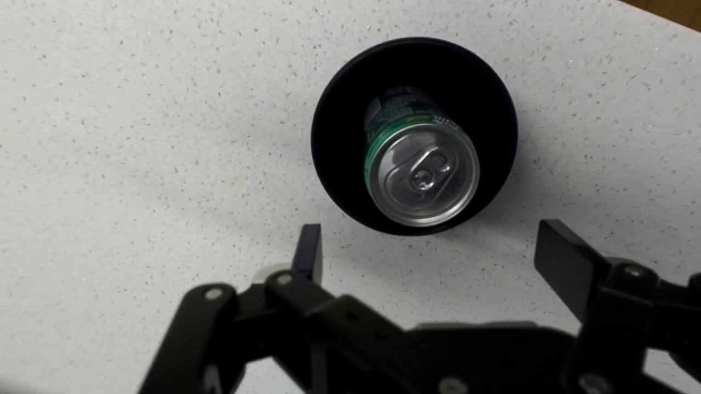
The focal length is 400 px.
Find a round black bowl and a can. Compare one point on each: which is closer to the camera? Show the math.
Round black bowl: at (427, 63), depth: about 22.7 cm
Can: at (422, 163), depth: about 19.2 cm
Depths: 19.2 < 22.7
Closer: can
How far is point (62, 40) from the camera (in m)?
0.295
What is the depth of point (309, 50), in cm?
28.2
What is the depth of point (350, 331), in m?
0.084
